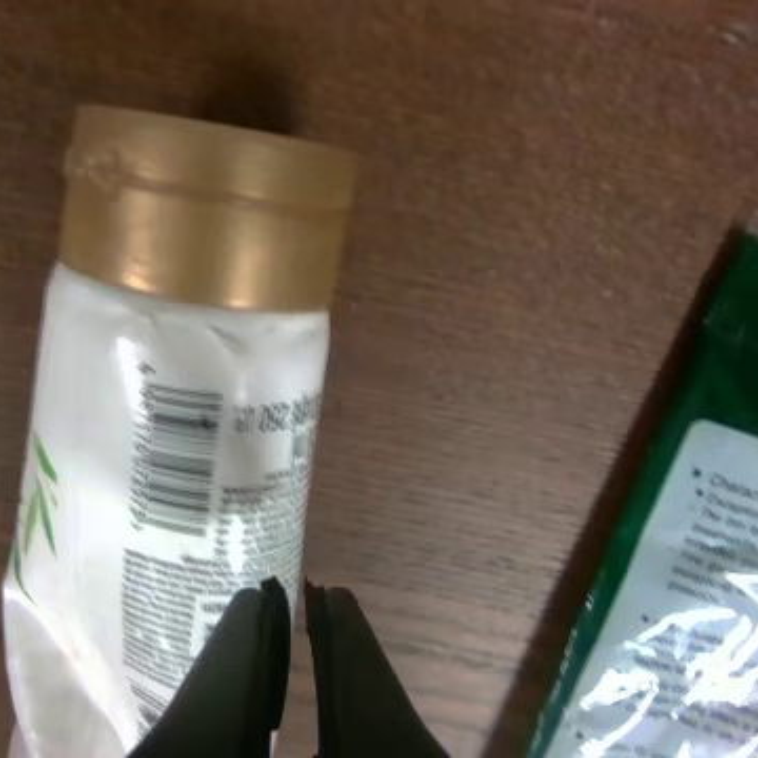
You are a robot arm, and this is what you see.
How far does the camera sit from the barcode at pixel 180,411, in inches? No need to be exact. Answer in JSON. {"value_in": 4}
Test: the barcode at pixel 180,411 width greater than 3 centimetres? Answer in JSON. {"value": false}
